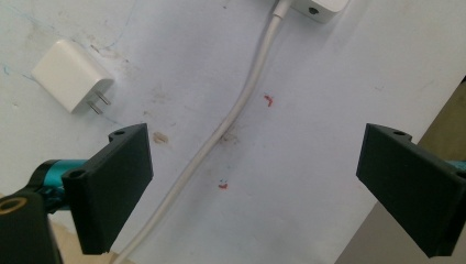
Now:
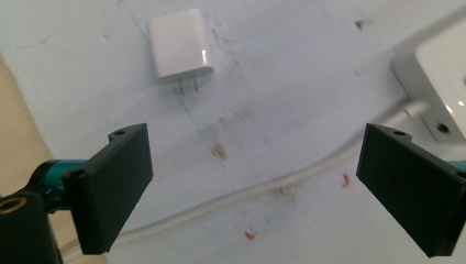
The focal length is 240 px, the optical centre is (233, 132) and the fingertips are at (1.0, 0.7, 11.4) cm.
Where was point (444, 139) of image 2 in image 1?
[319, 17]
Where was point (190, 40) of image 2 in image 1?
[72, 67]
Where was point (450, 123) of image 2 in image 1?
[314, 5]
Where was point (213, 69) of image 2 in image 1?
[110, 79]
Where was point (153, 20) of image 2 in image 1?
[34, 69]
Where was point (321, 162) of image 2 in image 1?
[239, 97]
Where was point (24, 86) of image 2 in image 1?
out of view
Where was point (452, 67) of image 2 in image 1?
out of view
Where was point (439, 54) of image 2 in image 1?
out of view
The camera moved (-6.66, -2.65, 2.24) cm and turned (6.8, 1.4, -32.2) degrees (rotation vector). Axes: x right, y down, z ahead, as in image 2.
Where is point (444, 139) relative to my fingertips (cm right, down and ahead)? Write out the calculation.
Match in image 1: (319, 17)
Lens distortion: small
Without the rotation = (319, 17) rotated by (-6.8, -1.4, 32.2) degrees = (348, 108)
Parallax in x = 348 − 444 = -96 px
Pixels from centre = 348 − 233 = 115 px
Depth = (focal length × move right − pixels from centre × move ahead) / parallax = (240 × (-6.66) − 115 × 2.24) / (-96) = (-1598.4 − 257.6) / (-96) = -1856 / (-96) = 19.3 cm
Right of the camera ≈ 17.2 cm
Down from the camera ≈ 0.6 cm
From the fingertips = (right, down, depth) − fingertips = (17.2, 0.6, 19.3) − (1.0, 0.7, 11.4) = (16.2, -0.1, 7.9) cm
Is that point where the fingertips would close? no
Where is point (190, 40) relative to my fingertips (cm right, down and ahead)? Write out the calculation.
Match in image 1: (72, 67)
Lens distortion: small
Without the rotation = (72, 67) rotated by (-6.8, -1.4, 32.2) degrees = (121, 20)
Parallax in x = 121 − 190 = -69 px
Pixels from centre = 121 − 233 = -112 px
Depth = (focal length × move right − pixels from centre × move ahead) / parallax = (240 × (-6.66) − (-112) × 2.24) / (-69) = (-1598.4 − (-250.88)) / (-69) = -1347.52 / (-69) = 19.5 cm
Right of the camera = (x − centre x) × depth / focal length = (190 − 233) × 19.5 / 240 = -3.5 cm
Down from the camera = (y − centre y) × depth / focal length = (40 − 132) × 19.5 / 240 = -7.5 cm
From the fingertips = (right, down, depth) − fingertips = (-3.5, -7.5, 19.5) − (1.0, 0.7, 11.4) = (-4.5, -8.2, 8.1) cm
Is that point where the fingertips would close? no
